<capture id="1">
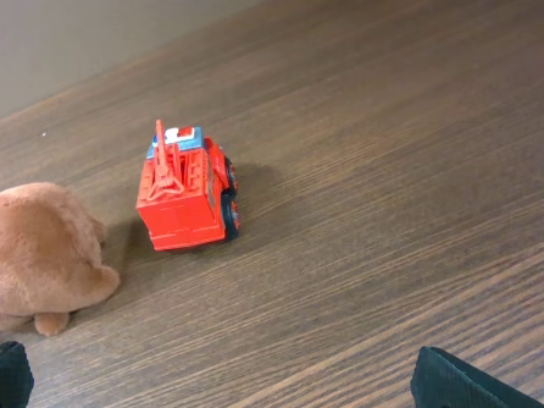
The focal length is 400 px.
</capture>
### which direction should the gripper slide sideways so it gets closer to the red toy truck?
Left

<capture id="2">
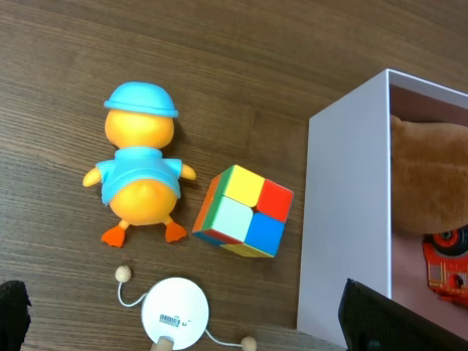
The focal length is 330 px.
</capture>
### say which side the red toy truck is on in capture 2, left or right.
Right

